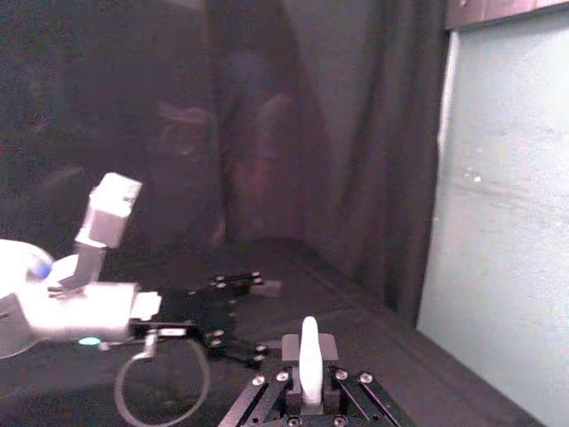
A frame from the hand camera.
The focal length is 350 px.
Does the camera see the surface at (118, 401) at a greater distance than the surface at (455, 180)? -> no
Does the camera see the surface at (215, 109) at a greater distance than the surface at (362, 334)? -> yes
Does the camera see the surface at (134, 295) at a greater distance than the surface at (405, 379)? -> no
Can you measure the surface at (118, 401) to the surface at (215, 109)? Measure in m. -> about 0.558 m
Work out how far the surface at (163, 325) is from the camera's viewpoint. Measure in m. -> about 0.333 m
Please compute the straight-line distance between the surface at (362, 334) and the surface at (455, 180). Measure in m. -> about 0.454 m
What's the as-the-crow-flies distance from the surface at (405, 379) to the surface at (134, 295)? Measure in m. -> about 0.333 m
